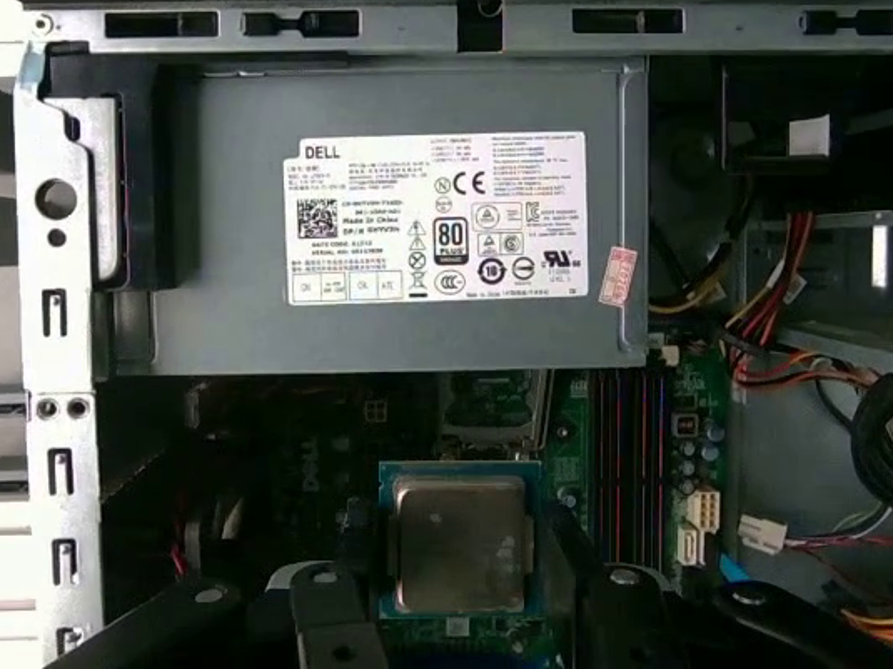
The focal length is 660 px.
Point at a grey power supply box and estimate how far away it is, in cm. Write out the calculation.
Pixel: (384, 202)
Edges: (179, 216), (646, 216)
Span in the image = 646 − 179 = 467 px
Physical span ≈ 12.0 cm
Depth = focal length × physical span ÷ span in the image = 660 × 12.0 ÷ 467 = 17.0 cm
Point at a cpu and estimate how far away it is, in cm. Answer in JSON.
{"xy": [459, 539], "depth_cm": 15.1}
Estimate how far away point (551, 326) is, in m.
0.172
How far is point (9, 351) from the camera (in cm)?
32.2
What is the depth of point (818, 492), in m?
0.335
